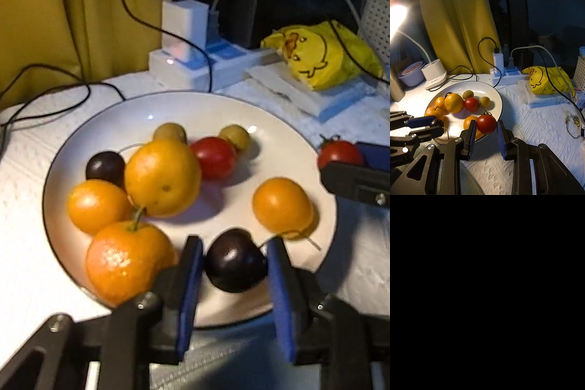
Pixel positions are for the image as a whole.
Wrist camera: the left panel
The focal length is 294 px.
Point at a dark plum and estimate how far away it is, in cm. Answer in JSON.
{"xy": [235, 266], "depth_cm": 11.1}
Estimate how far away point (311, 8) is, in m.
0.316
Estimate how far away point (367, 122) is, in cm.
29.2
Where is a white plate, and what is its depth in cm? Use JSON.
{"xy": [120, 132], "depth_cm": 20.1}
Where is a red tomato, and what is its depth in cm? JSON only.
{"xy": [215, 157], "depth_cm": 18.2}
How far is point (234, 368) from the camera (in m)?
0.122
